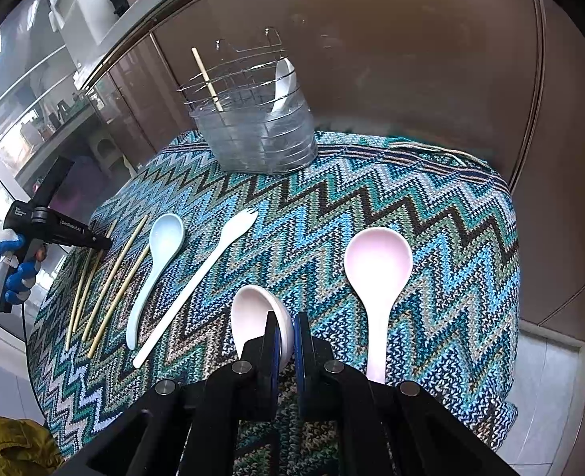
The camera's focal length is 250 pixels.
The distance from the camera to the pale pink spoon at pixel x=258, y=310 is 132 mm.
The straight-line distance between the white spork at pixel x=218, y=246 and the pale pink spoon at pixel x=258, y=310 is 117 mm.
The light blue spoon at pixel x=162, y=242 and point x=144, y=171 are 262 mm apart.
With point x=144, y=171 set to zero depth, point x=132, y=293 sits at -185 mm.
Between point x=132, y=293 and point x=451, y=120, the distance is 422 mm.
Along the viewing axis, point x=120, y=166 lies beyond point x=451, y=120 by 1674 mm.
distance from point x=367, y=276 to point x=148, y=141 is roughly 710 mm
